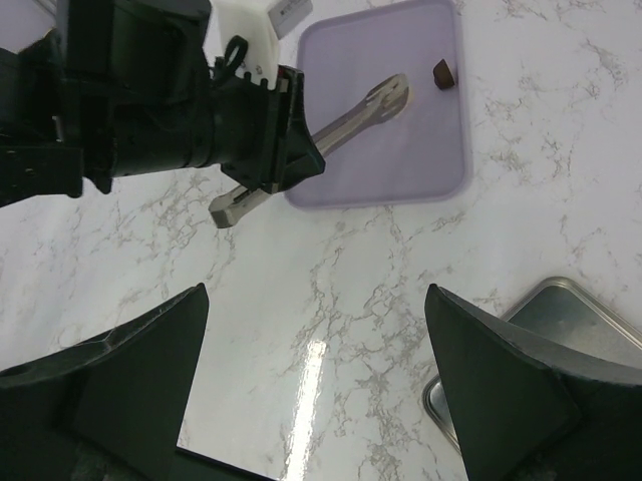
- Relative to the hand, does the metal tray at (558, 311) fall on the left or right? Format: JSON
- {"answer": "right"}
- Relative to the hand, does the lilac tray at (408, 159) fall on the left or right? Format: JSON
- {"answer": "right"}
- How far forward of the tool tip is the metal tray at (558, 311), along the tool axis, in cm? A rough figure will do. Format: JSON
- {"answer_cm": 10}
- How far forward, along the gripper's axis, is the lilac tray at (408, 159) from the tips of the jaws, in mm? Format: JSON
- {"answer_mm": 296}
